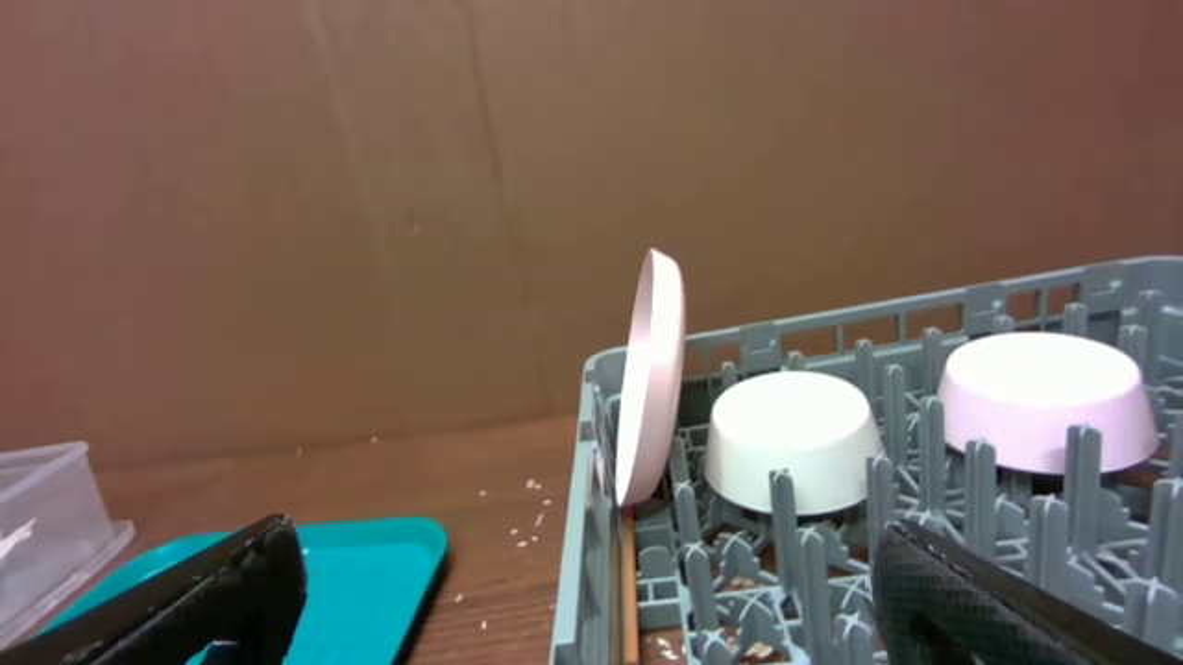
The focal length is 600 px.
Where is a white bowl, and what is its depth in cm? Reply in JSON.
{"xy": [790, 416], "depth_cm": 37.3}
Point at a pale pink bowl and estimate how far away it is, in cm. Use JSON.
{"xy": [1032, 385], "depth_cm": 35.2}
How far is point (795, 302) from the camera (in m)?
0.60
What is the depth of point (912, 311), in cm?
50.0
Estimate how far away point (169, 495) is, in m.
0.67
